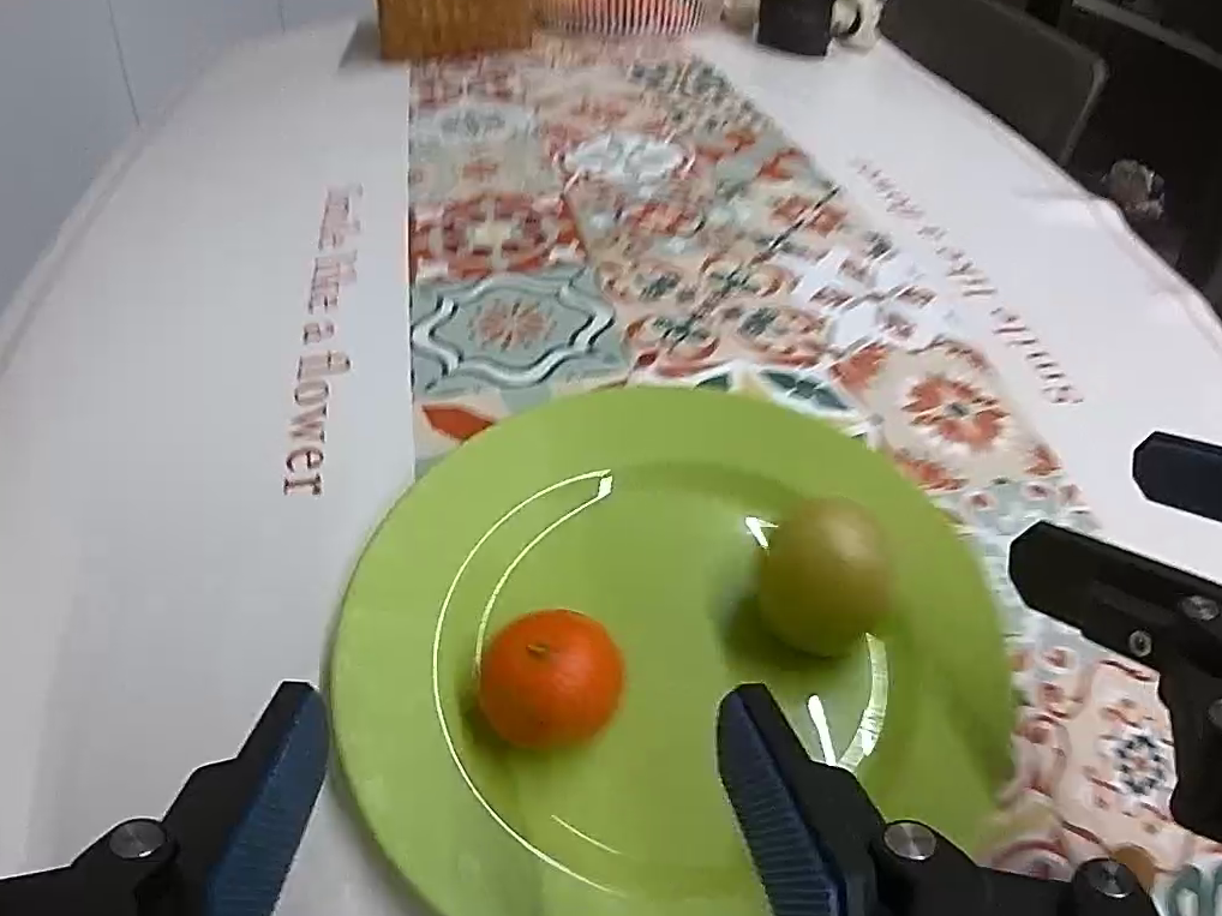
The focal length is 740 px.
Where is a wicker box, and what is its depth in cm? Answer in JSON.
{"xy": [453, 1], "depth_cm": 61.2}
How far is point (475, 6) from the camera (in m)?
0.619
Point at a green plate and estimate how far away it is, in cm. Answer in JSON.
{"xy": [412, 845], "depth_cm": 18.3}
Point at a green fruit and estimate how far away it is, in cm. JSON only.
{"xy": [824, 579], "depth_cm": 20.4}
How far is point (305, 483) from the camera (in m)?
0.294
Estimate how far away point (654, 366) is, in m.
0.328
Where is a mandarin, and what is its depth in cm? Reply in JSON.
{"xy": [550, 680], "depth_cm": 19.5}
